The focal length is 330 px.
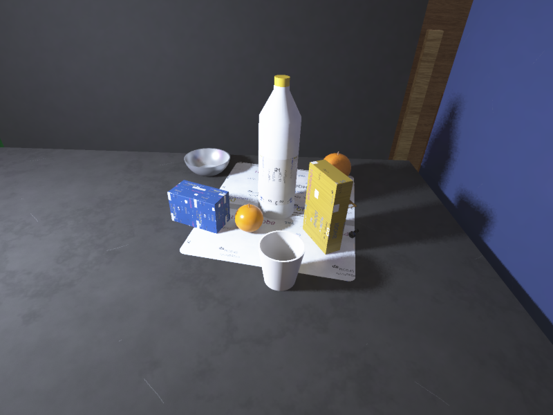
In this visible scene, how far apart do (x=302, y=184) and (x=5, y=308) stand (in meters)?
0.681

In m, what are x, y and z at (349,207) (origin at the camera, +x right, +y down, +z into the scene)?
(0.184, -0.001, 0.830)

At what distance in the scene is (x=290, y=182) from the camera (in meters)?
0.731

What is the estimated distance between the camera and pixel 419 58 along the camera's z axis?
210.6cm

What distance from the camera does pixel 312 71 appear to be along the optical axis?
43.62 inches

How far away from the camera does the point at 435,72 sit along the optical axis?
7.351 feet

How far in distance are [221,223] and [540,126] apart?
2.161 ft

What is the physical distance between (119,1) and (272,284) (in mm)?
976

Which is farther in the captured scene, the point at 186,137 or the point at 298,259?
the point at 186,137

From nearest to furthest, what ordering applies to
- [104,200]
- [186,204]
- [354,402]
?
[354,402]
[186,204]
[104,200]

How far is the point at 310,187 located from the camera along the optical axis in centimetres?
67.5

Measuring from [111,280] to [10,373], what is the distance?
18.7 cm

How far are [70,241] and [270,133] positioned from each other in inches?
18.57

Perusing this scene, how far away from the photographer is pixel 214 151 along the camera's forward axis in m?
0.985

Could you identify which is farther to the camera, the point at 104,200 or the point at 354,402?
the point at 104,200

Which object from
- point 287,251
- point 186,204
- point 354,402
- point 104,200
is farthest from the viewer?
point 104,200

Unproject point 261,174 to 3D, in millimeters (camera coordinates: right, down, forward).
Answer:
(-33, -73, 729)

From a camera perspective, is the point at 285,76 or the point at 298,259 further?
the point at 285,76

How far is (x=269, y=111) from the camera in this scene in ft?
2.131

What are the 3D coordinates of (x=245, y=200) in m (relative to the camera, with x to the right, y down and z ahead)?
(-0.079, -0.019, 0.839)

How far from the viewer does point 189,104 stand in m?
1.164

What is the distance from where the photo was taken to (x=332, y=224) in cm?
63.8

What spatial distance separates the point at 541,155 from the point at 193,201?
685mm
